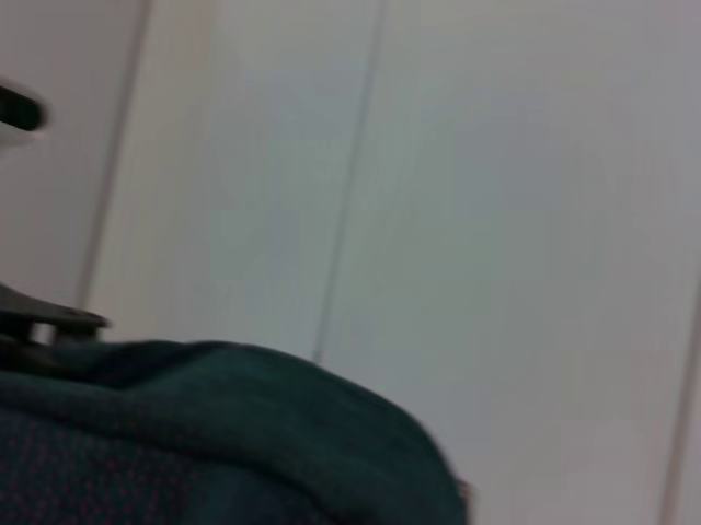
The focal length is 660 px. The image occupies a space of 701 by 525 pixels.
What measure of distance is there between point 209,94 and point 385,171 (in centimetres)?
35.0

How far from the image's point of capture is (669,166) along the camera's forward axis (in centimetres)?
39.3

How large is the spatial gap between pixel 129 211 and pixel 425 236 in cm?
57.5

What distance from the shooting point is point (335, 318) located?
593 millimetres

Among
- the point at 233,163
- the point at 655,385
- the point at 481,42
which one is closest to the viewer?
the point at 655,385

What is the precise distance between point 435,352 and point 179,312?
1.378ft

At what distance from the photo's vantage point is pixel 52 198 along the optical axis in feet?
3.132

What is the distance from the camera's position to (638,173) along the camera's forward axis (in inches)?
15.99

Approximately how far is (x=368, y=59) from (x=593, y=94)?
24.0 cm

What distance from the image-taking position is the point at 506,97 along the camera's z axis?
0.487 metres

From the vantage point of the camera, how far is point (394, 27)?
590mm

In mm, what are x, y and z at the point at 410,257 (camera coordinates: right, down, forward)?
(42, -7, 535)

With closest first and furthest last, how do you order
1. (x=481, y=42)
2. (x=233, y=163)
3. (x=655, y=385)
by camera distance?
(x=655, y=385) → (x=481, y=42) → (x=233, y=163)

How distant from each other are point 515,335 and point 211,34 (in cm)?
59.2

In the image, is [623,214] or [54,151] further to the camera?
[54,151]

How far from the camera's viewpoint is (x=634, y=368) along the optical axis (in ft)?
1.293

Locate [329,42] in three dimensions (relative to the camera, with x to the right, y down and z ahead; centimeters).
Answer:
(-2.9, -22.3, 66.1)

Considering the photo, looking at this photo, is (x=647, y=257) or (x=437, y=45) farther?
(x=437, y=45)

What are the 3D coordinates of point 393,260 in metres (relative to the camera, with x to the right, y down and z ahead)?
(0.030, -0.004, 0.549)

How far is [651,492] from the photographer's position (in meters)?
0.381

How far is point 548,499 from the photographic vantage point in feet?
1.386

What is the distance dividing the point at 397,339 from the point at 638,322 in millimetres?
193

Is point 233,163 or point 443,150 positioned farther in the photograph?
point 233,163
